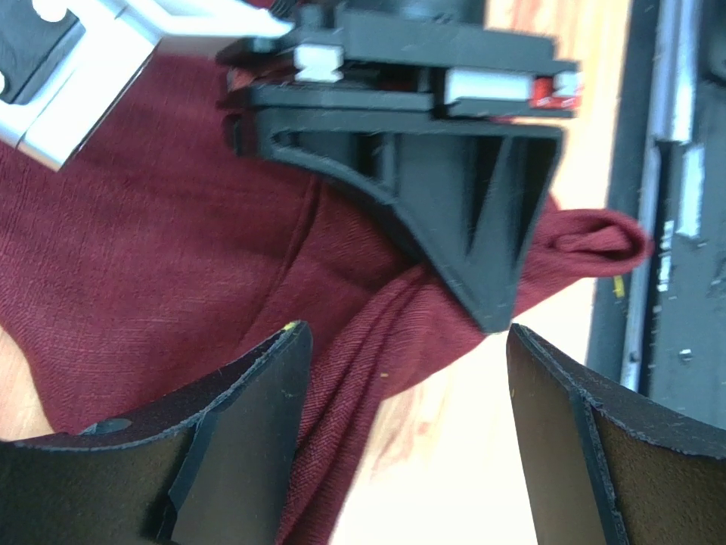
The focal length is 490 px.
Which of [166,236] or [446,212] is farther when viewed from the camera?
[166,236]

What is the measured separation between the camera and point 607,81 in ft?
0.856

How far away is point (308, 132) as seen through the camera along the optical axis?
0.132m

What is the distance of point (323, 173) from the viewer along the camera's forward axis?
0.134m

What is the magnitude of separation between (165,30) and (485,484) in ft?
0.645

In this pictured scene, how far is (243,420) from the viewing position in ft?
0.299

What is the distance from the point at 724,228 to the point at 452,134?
20.6cm

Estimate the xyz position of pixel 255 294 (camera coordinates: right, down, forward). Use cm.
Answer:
(-4.2, 0.9, 19.8)

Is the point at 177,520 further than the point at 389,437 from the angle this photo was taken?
No

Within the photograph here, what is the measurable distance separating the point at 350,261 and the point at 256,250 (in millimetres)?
38

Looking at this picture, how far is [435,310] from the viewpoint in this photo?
0.598 ft

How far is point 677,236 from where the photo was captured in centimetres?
25.1

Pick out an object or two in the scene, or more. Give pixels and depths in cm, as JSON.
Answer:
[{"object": "napkin", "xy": [148, 262], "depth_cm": 19.2}]

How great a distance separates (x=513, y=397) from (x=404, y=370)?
56 millimetres

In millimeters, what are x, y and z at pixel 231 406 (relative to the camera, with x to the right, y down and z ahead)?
(-22, 23, 87)

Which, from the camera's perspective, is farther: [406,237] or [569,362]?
[406,237]

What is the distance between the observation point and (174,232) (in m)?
0.196

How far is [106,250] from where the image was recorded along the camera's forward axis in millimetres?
190
